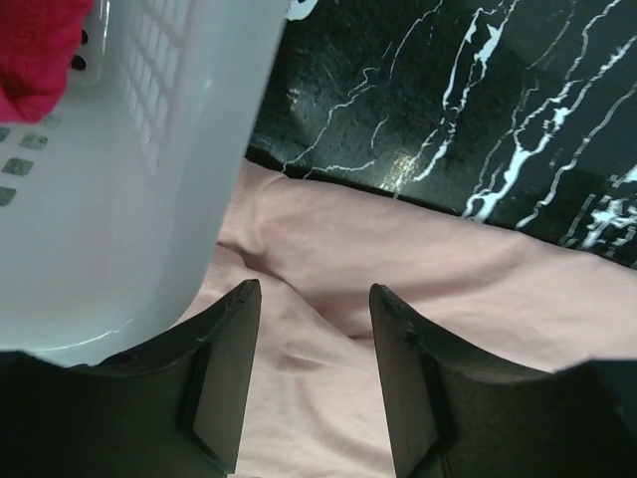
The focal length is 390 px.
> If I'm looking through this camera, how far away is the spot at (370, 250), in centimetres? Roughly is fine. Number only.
22
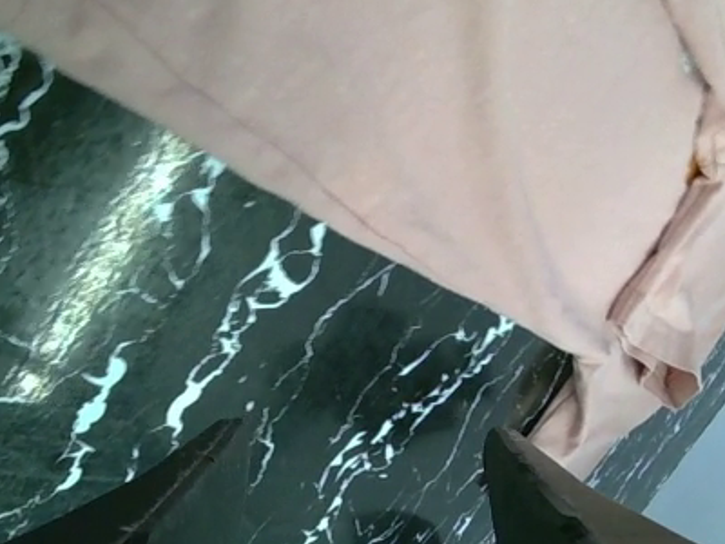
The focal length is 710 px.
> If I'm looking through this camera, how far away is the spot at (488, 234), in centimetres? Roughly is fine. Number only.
31
